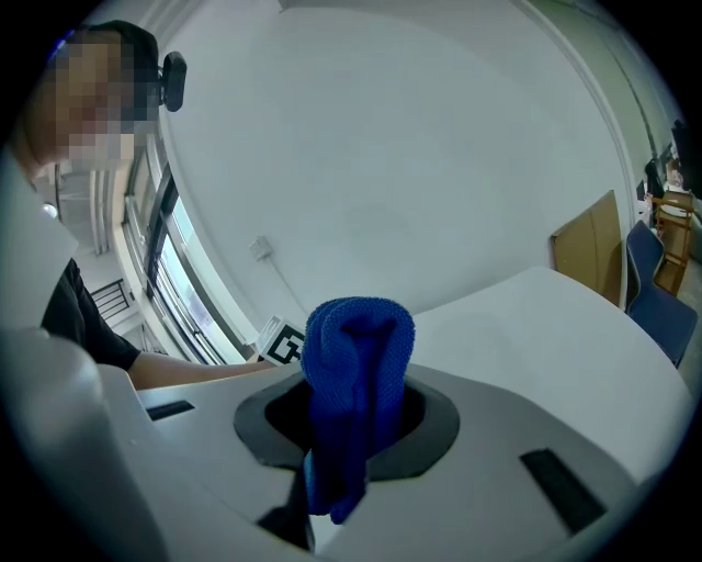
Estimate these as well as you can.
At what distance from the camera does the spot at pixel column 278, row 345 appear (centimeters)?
Approximately 21.0 centimeters.
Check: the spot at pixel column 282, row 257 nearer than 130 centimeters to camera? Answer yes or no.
yes
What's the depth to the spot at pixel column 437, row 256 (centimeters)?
It's 53.9 centimeters away.
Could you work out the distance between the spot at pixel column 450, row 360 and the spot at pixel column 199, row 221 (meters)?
About 1.246 meters apart.
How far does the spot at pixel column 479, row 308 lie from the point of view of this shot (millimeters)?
360 millimeters or so.
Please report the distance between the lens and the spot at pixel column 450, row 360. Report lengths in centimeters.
The depth is 30.4 centimeters.
